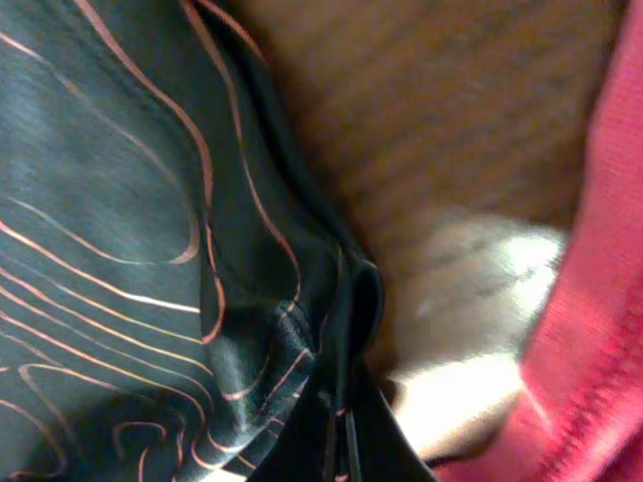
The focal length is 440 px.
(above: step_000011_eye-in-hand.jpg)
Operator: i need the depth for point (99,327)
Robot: Point (99,327) appears at a camera distance of 11.3 centimeters.
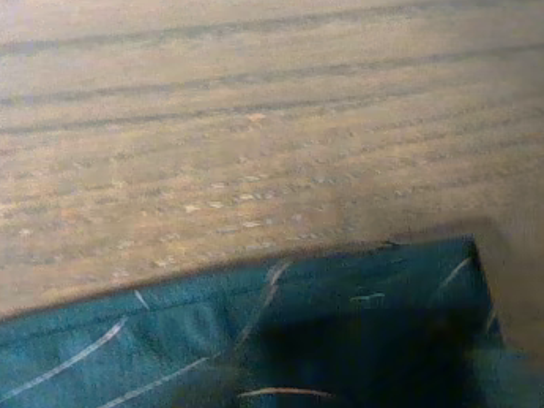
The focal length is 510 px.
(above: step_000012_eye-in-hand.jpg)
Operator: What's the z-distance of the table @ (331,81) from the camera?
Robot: Seen from the camera, the table @ (331,81) lies at a depth of 13.3 centimeters.
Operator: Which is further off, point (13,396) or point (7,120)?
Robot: Comparing point (13,396) with point (7,120), the object at greater depth is point (7,120).
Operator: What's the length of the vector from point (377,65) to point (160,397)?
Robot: The 3D distance between point (377,65) and point (160,397) comes to 9.4 centimeters.
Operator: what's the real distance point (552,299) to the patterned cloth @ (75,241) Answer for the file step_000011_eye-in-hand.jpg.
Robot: The distance from point (552,299) to the patterned cloth @ (75,241) is 9.7 centimeters.
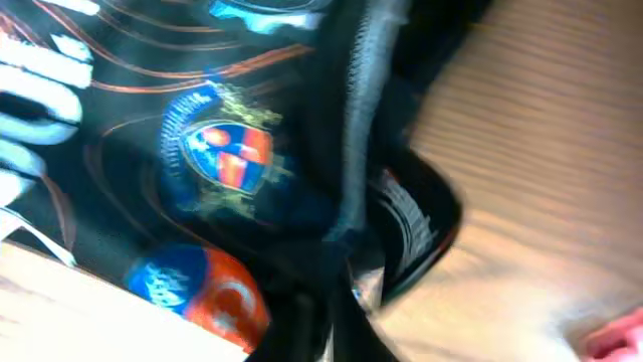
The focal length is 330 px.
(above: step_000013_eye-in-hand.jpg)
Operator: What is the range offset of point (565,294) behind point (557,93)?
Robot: The additional distance from the camera to point (565,294), beyond point (557,93), is 3.1 centimeters.
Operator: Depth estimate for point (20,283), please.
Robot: From where the picture was taken, point (20,283) is about 15.9 centimeters away.
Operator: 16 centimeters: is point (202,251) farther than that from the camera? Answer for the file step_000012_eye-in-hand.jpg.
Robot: no
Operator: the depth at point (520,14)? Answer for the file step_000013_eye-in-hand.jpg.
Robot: Point (520,14) has a depth from the camera of 14.2 centimeters.
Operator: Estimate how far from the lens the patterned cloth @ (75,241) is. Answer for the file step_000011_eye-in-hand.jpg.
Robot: The distance from the camera to the patterned cloth @ (75,241) comes out to 9.9 centimeters.
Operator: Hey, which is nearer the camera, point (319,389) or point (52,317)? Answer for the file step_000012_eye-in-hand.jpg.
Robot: Measured from the camera, the closer of point (319,389) and point (52,317) is point (319,389).
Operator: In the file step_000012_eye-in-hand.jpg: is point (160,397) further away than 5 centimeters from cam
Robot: yes
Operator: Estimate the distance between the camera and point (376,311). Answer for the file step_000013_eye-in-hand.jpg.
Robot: The depth of point (376,311) is 17.4 centimeters.
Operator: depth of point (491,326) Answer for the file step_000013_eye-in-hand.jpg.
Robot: Point (491,326) is at a depth of 18.5 centimeters.
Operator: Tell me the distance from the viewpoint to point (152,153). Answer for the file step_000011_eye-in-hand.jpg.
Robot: The estimated depth of point (152,153) from the camera is 8.3 centimeters.
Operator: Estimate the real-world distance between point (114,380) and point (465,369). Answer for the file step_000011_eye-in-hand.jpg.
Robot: Measured point to point, point (114,380) and point (465,369) are 9.5 centimeters apart.
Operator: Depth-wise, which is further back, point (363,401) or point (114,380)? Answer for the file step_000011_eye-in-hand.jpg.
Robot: Given point (363,401) and point (114,380), the farther one from the lens is point (114,380).
